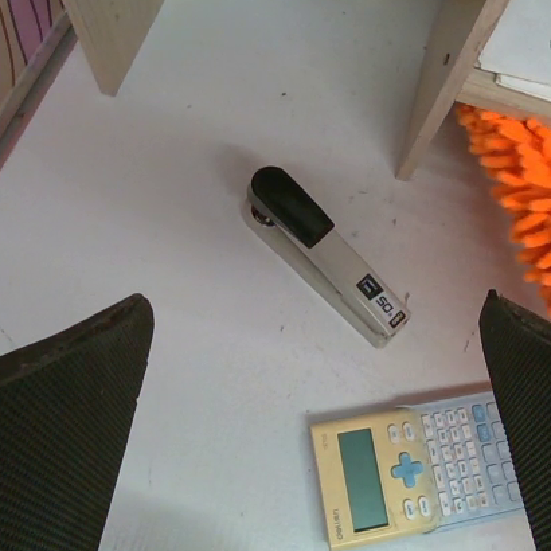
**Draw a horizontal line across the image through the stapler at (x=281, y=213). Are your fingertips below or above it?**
below

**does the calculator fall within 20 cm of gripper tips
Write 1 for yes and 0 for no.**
0

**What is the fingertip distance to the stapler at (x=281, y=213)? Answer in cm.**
21.2 cm

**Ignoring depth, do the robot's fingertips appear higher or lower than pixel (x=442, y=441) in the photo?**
higher

